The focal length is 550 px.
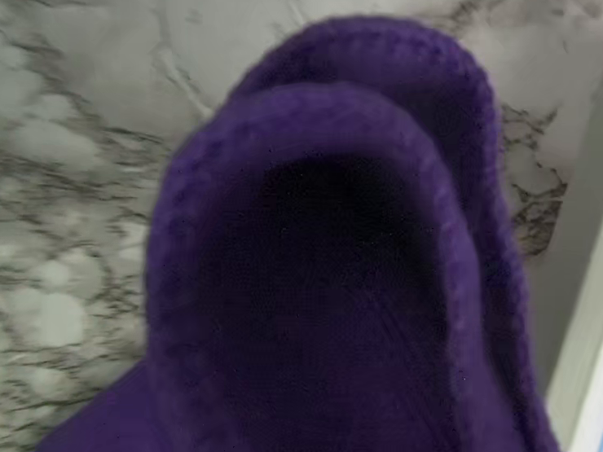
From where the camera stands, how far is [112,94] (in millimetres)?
242

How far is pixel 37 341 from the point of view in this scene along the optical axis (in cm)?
24.3

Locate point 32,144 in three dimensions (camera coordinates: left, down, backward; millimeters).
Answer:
(97, -27, -247)

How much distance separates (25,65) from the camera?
0.248 m

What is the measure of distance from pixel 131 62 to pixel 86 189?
1.93 inches

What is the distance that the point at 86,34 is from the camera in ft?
0.803

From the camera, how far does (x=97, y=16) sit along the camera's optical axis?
0.802 feet

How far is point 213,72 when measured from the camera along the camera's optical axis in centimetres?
23.6

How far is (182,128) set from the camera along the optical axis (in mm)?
237

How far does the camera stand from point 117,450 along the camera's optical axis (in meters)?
0.231

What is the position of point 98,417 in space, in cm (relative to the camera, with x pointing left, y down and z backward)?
(7.5, 7.1, -23.3)

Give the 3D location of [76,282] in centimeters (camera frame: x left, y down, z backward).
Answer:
(8.3, 2.2, -24.2)

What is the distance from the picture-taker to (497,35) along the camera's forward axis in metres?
0.217
